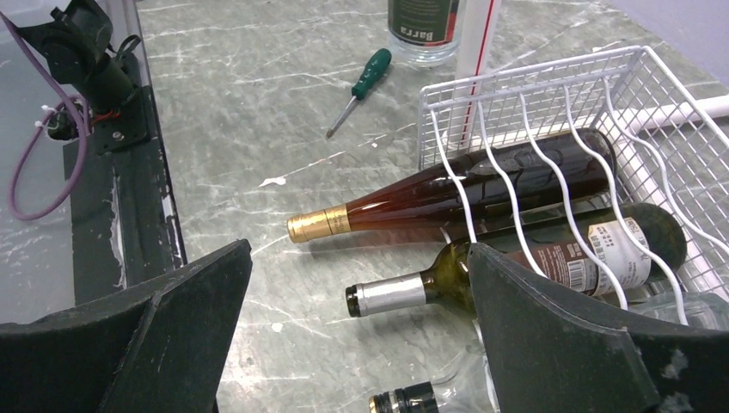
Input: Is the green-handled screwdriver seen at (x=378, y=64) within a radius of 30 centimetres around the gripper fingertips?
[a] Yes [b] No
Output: b
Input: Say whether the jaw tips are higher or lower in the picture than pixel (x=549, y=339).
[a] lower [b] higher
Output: b
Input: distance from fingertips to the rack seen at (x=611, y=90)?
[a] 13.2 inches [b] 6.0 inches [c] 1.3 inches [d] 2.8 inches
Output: a
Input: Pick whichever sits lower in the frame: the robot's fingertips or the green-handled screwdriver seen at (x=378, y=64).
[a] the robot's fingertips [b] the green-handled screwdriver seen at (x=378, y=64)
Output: a
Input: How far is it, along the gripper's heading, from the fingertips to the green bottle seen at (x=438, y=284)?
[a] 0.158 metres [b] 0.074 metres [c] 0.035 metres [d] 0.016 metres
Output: b
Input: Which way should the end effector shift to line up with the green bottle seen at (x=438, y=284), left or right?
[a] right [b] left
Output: a
